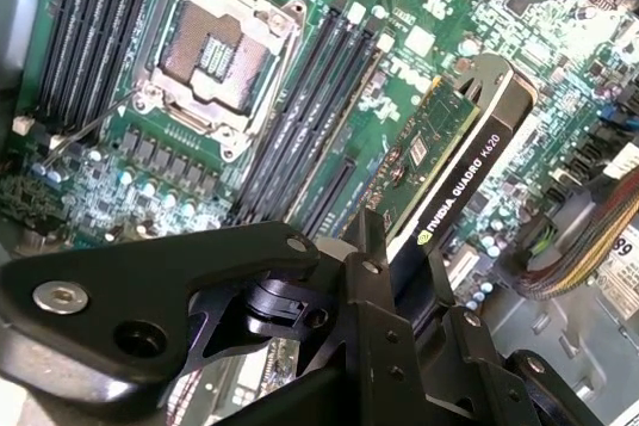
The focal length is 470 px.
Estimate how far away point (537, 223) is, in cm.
30.4
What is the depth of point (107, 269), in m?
0.073
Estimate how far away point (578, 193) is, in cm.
29.6
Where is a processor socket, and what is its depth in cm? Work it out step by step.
Pixel: (228, 48)
Edges: (162, 35), (278, 87)
Size in pixels = sqrt((278 - 162)^2 + (87 - 35)^2) = 127 px
Real size: about 6.8 cm
Depth = focal length * real size / size in pixels = 470 * 6.8 / 127 = 25.2 cm
